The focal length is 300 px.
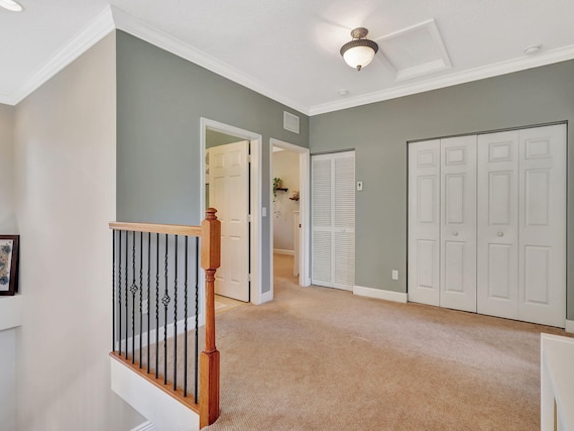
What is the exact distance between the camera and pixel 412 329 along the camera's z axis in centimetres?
277

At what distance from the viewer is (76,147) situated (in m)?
2.74

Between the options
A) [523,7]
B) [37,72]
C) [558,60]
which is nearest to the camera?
[523,7]

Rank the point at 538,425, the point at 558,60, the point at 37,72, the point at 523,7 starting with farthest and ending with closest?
the point at 37,72 > the point at 558,60 > the point at 523,7 > the point at 538,425

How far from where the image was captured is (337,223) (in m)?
4.22

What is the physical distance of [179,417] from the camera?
70.0 inches

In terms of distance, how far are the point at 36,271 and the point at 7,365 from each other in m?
1.59

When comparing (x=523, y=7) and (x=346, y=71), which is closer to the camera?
(x=523, y=7)

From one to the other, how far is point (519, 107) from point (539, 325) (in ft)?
7.11

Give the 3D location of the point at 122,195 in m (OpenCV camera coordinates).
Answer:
(-1.26, -0.16, 2.33)

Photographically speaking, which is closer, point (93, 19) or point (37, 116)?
point (93, 19)

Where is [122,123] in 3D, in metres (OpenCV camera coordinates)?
(-1.26, -0.71, 2.33)

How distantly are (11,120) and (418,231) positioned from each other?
550cm

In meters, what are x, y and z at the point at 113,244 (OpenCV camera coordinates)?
(-1.30, 0.22, 2.28)

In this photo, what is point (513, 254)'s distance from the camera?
3.00 meters

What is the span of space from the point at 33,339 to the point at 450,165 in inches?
204

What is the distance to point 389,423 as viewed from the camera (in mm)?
1572

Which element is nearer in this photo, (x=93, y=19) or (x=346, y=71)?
(x=93, y=19)

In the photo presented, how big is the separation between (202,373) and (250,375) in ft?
1.65

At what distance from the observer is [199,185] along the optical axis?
9.47ft

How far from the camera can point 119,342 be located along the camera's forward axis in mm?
2286

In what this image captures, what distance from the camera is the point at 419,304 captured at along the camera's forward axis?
11.5 feet

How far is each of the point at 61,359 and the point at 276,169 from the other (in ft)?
19.3
